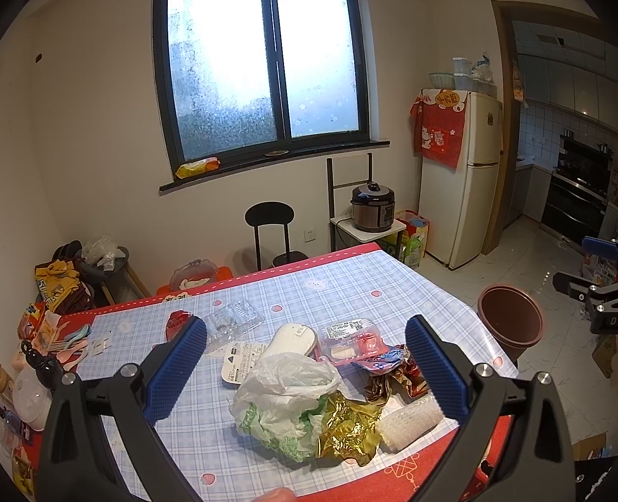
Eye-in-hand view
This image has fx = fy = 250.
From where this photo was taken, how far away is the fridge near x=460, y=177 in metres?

The fridge near x=460, y=177 sits about 1.4 meters away.

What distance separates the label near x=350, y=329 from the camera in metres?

It's about 0.5 meters away.

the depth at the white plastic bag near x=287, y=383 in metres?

About 0.3 meters.

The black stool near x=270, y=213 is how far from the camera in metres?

I'd estimate 1.2 meters.

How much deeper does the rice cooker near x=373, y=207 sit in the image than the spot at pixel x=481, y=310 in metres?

Roughly 0.9 meters farther from the camera.

